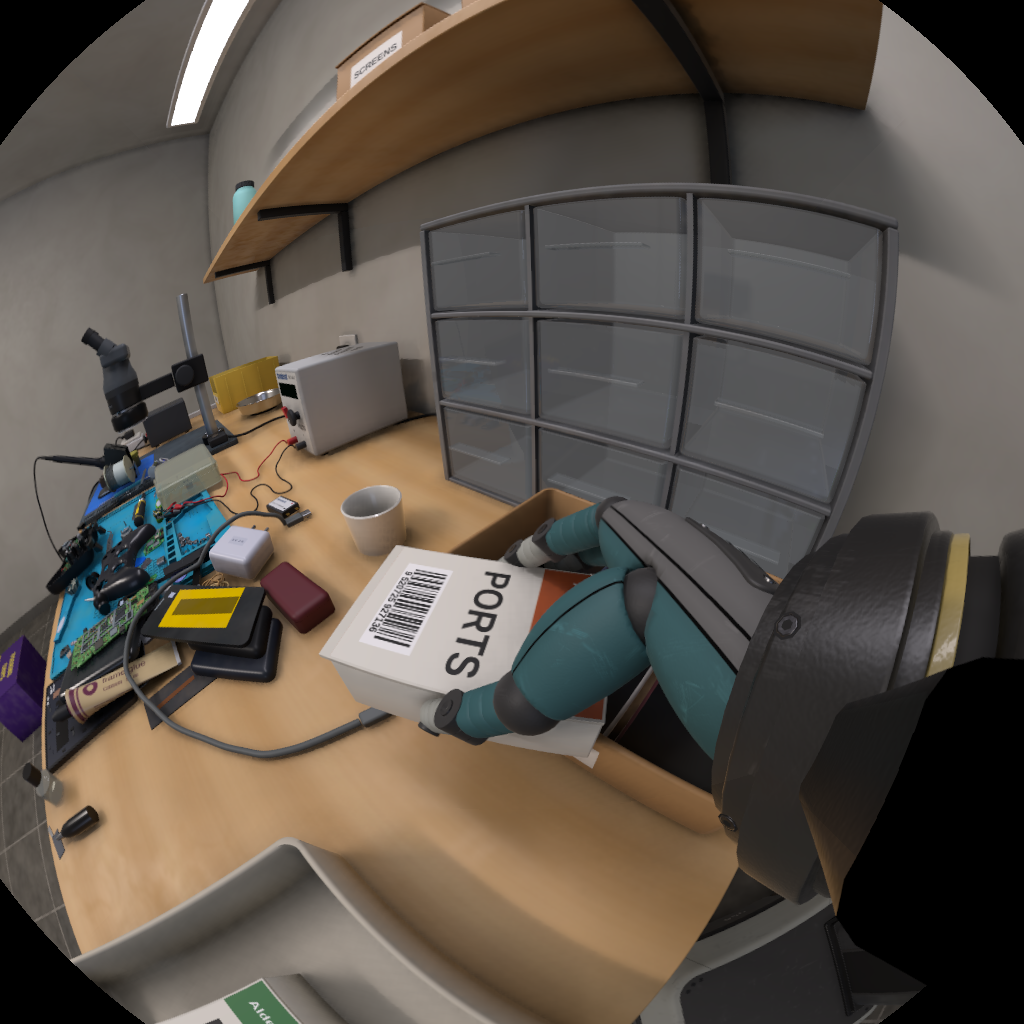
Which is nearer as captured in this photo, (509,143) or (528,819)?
(528,819)

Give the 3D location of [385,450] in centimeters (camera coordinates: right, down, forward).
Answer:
(-19.4, -9.4, 55.5)

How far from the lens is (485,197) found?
40.2cm

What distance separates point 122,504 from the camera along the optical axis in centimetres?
47.4

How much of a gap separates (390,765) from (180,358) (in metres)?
2.599

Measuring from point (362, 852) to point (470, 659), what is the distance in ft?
0.460

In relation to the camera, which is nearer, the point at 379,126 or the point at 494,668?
the point at 494,668

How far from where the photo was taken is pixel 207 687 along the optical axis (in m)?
0.204

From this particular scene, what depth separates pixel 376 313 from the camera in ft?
2.180

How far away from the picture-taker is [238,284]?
1193 millimetres

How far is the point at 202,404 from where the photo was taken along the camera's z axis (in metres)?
0.619

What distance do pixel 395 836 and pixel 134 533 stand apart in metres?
0.529

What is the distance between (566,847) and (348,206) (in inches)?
39.08

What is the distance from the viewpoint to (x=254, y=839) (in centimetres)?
12.1

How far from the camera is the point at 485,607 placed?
0.146 metres

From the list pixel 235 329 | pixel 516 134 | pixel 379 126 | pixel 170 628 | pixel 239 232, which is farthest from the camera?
pixel 235 329

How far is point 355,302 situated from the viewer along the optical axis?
0.693 m

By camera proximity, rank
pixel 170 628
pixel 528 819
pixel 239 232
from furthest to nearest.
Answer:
pixel 239 232, pixel 170 628, pixel 528 819

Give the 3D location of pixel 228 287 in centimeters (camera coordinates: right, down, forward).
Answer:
(-145.4, -115.2, 132.0)

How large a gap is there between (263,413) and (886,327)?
116.6cm

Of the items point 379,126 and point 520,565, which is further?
point 379,126

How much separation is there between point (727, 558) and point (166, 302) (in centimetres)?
272.6

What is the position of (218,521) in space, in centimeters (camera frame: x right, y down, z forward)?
(-37.9, 1.2, 38.8)
